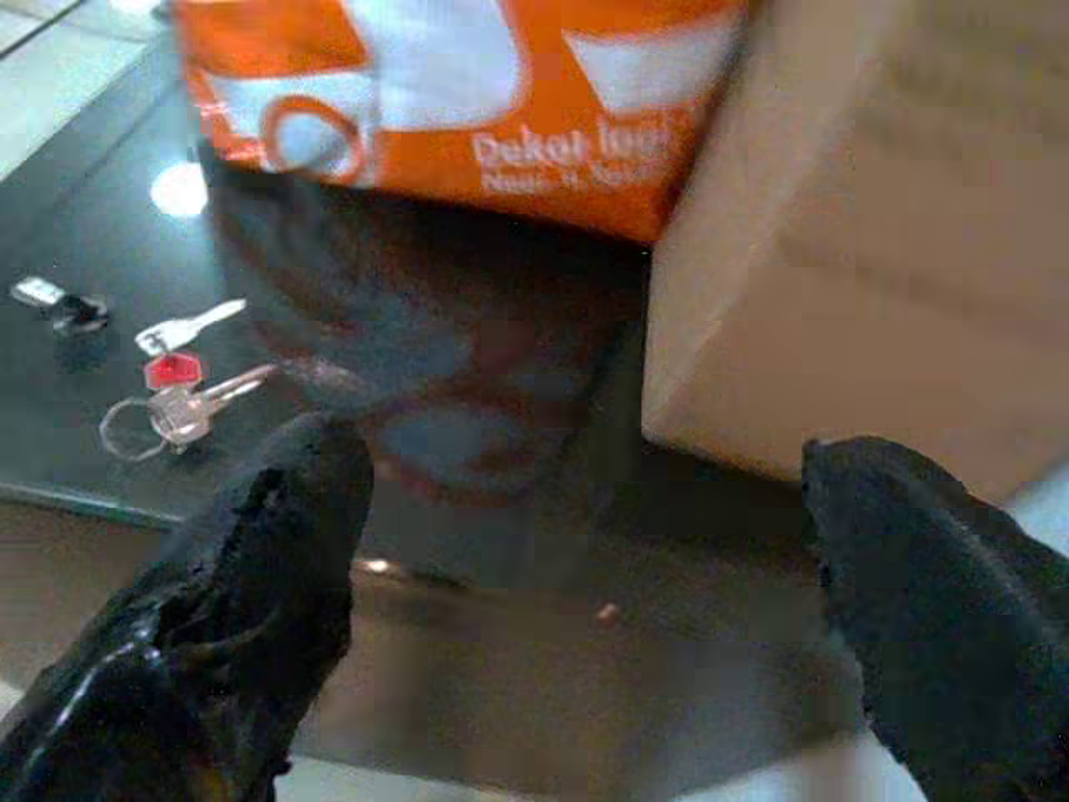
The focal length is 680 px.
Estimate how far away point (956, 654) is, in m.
0.070
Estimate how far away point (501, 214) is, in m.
0.386
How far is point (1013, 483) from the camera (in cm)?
28.6
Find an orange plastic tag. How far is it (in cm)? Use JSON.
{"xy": [558, 109], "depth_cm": 31.7}
